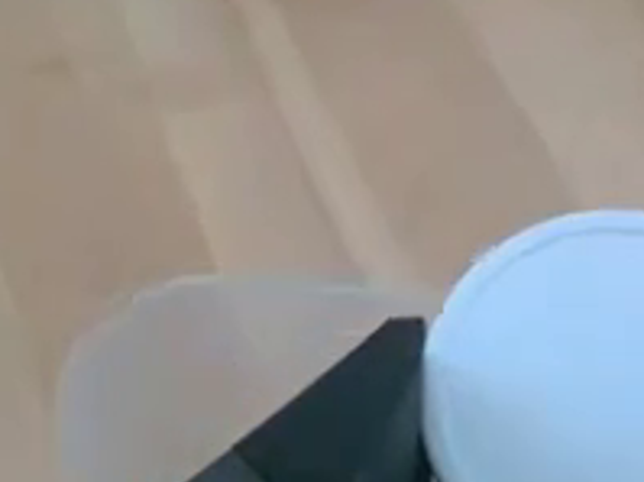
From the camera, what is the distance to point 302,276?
0.270 metres

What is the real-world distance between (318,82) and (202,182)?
44mm

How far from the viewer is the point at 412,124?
0.289 meters

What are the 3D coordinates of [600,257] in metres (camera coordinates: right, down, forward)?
(0.028, 0.002, 0.101)

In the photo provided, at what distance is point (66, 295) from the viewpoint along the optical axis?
0.276m

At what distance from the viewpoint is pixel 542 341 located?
0.098 meters

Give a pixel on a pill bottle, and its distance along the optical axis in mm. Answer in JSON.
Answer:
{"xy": [616, 418], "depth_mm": 92}

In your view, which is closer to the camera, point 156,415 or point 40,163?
point 156,415

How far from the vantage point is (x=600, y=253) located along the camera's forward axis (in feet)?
0.334

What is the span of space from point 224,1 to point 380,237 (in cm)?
9.6

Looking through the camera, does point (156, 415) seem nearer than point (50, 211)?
Yes

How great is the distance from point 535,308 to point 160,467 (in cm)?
16.7

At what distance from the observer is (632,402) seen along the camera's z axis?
3.65 inches

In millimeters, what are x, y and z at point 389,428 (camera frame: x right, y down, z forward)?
(6, 15, 85)

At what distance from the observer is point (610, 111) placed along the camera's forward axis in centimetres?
28.3

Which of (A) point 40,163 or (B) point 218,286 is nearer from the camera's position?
(B) point 218,286

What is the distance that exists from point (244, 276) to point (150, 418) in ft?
0.137

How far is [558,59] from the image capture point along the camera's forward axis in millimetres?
294
